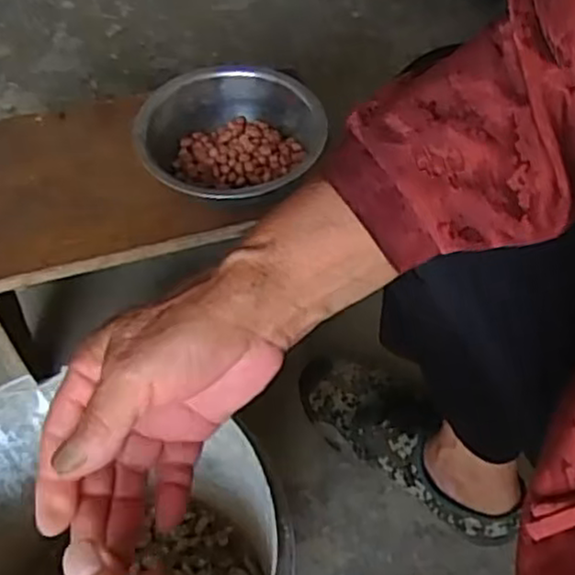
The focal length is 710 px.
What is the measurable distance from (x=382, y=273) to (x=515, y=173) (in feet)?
0.268

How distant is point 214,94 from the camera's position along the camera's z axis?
0.687 meters

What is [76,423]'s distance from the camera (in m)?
0.334

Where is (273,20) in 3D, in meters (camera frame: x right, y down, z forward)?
(-0.021, -0.443, 1.164)

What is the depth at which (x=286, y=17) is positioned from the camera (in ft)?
3.839

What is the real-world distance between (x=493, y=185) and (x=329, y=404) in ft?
1.421

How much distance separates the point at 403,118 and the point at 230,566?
486 mm

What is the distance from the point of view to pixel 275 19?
1.166m

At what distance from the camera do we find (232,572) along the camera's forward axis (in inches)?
26.19

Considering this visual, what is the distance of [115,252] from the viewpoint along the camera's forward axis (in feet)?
2.075

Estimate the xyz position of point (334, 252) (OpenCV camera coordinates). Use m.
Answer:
(0.023, -0.017, 0.332)

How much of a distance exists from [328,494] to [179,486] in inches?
16.12

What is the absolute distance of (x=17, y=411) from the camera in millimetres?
546

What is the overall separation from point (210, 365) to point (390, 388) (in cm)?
45.5

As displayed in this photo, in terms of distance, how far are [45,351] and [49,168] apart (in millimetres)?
238

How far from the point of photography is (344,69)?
45.81 inches

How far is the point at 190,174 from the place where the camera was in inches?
25.82

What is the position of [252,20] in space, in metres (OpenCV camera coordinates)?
(-0.056, -0.440, 1.158)
